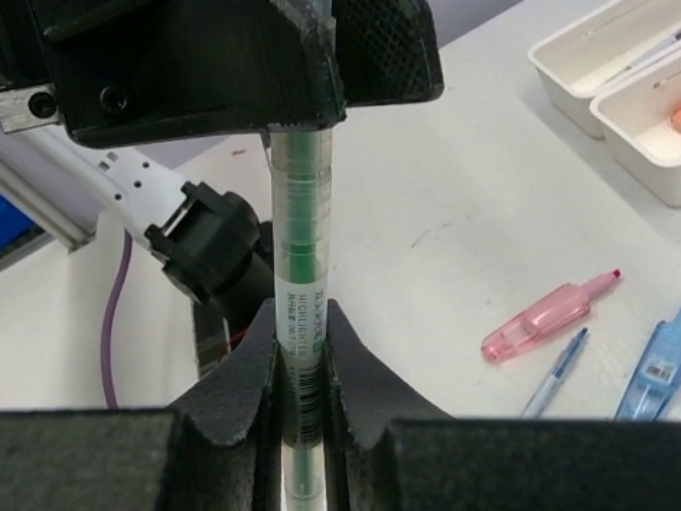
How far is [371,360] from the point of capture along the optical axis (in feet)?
0.332

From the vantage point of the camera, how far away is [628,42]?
54.0 cm

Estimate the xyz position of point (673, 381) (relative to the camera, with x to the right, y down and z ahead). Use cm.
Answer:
(20.8, 7.9, 36.7)

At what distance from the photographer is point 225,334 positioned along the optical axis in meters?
0.563

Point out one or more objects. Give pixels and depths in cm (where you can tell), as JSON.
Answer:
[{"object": "trays", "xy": [667, 163], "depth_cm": 39.9}, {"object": "pink marker", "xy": [547, 318], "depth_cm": 42.6}, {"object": "dark pen", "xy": [554, 373], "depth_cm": 40.5}, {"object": "clear pen", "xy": [302, 207]}, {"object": "table", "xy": [443, 178], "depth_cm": 56.6}]

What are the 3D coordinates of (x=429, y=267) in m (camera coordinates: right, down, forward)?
(0.078, 0.010, 0.511)

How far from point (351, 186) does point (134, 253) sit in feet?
0.976

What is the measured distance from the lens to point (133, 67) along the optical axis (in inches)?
4.18

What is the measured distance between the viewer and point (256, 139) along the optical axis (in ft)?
2.405

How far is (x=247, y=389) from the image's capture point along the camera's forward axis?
0.088m

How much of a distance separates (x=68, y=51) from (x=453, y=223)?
1.469 ft

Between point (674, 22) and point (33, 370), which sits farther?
point (33, 370)

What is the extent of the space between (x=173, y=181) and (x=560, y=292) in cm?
31.3

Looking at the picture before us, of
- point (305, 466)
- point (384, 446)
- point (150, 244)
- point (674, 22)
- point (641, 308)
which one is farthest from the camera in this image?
point (674, 22)

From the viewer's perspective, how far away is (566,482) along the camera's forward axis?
0.032 m

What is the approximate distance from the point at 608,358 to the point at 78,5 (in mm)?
397

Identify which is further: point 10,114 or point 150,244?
point 150,244

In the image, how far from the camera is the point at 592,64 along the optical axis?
54.5cm
